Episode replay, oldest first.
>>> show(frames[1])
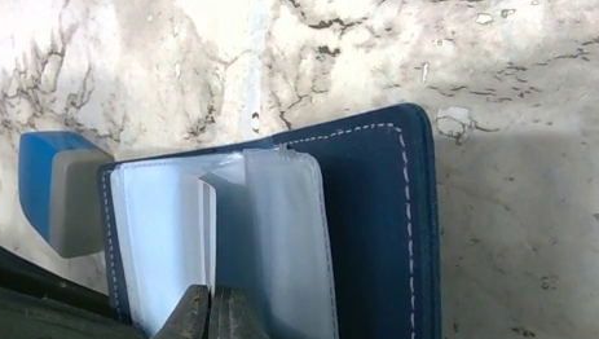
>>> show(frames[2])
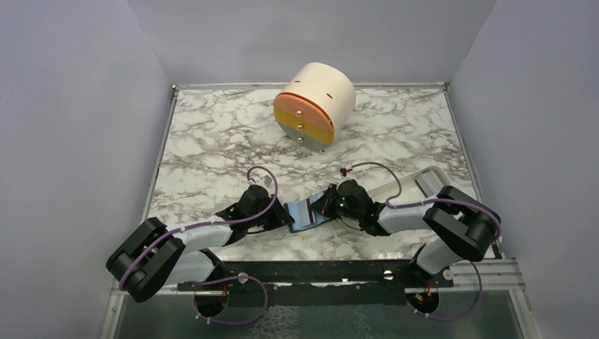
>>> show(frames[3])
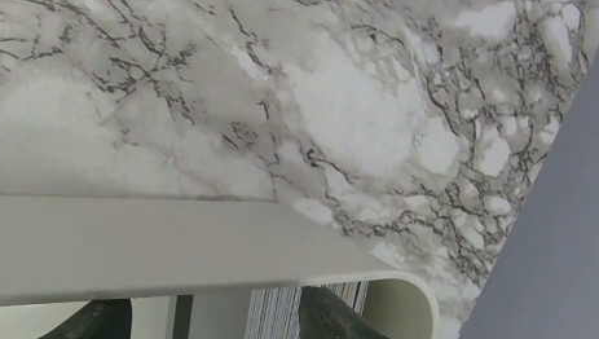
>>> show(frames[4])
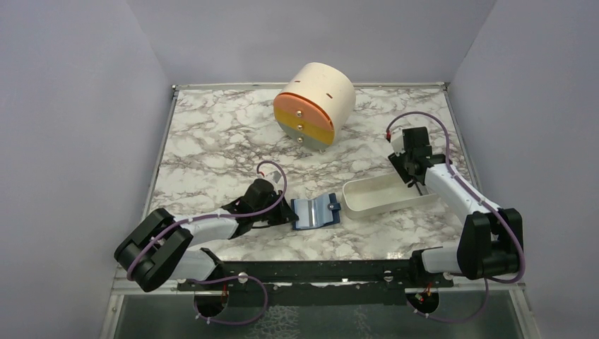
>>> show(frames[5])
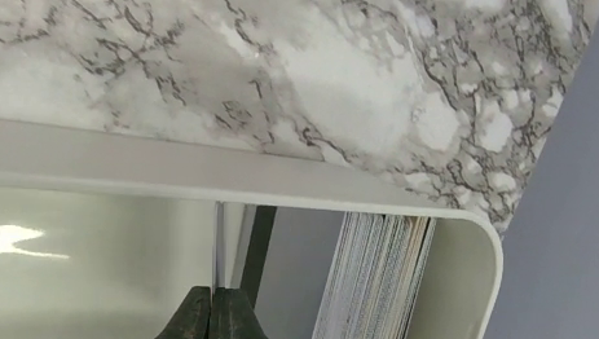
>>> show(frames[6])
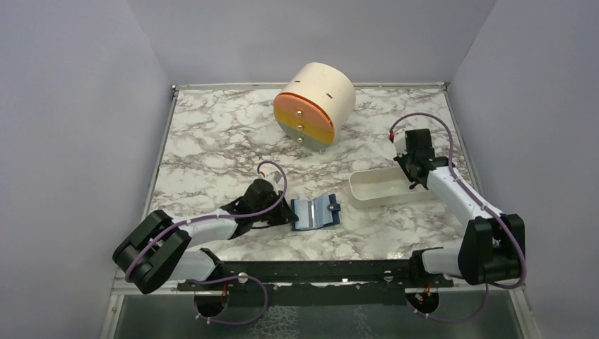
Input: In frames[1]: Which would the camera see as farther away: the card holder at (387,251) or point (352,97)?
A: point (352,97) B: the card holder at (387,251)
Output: A
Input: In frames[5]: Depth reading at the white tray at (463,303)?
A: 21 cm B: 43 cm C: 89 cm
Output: A
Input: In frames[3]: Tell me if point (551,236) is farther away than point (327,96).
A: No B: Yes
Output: B
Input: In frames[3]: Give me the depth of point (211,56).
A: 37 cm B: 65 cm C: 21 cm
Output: C
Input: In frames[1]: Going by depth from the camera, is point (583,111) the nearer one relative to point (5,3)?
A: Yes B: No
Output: A
